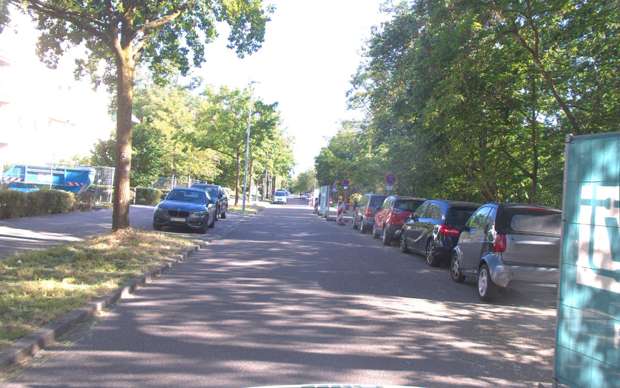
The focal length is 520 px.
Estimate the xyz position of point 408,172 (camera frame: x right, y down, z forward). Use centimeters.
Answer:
(475, -87, 2657)

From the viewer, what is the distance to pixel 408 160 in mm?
28436

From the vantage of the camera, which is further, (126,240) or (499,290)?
(126,240)

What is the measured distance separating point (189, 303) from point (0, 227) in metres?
10.0

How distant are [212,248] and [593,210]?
11414 mm

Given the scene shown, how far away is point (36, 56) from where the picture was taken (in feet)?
50.4

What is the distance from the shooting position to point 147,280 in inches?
338

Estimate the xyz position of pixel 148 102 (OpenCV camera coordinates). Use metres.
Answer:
(-18.72, -9.44, 58.47)

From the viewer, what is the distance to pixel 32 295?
21.0 feet

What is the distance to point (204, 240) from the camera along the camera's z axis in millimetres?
15846

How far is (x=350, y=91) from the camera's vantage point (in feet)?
137

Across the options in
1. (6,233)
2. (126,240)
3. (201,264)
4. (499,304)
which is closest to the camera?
(499,304)

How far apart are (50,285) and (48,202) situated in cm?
1353

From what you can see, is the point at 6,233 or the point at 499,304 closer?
the point at 499,304

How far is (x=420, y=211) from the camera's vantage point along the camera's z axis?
46.3 feet

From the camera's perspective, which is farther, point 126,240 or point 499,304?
point 126,240

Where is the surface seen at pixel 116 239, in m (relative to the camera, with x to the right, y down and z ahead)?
(-4.55, 1.06, 11.93)

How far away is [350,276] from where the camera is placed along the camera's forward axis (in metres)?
9.83

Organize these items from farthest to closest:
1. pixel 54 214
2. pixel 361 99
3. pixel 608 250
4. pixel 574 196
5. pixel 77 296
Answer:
pixel 361 99
pixel 54 214
pixel 77 296
pixel 574 196
pixel 608 250

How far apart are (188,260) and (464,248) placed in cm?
586

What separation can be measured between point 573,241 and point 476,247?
5.27 metres

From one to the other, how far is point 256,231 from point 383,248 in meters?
6.40

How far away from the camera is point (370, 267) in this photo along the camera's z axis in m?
11.0
